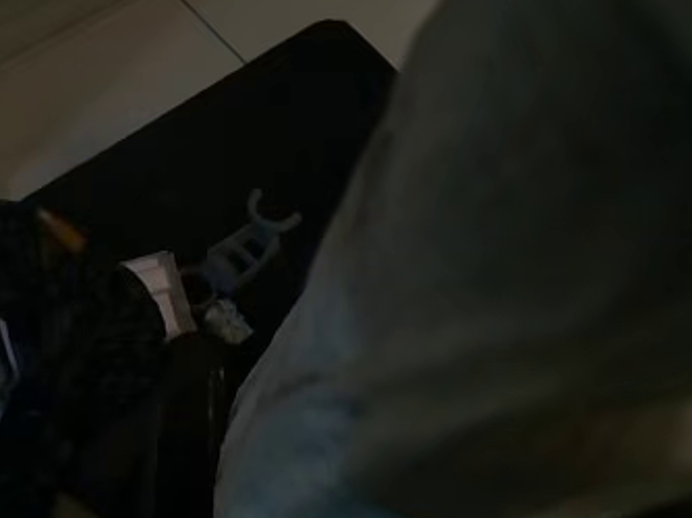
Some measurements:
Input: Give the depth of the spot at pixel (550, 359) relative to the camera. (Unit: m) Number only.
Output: 0.087
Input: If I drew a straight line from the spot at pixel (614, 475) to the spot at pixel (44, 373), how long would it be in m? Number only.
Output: 0.683
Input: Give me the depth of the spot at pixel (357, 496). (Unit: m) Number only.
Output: 0.069
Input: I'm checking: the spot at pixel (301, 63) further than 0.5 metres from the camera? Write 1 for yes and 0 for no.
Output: 1
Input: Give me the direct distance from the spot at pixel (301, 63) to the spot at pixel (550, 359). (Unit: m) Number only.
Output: 0.962
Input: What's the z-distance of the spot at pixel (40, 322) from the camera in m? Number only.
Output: 0.699
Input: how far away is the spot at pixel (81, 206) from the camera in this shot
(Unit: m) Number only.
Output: 0.874
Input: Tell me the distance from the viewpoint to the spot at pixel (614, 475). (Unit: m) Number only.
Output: 0.074
